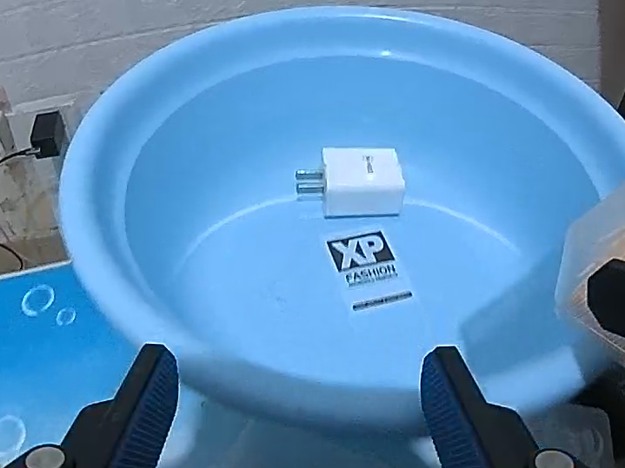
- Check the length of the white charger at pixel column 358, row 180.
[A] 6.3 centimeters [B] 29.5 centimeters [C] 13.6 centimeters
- A
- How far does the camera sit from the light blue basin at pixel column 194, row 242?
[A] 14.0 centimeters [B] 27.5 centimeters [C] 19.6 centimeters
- B
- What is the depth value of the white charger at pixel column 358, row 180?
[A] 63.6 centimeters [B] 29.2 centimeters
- B
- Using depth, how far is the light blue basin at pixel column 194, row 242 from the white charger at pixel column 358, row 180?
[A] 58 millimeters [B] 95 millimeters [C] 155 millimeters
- B
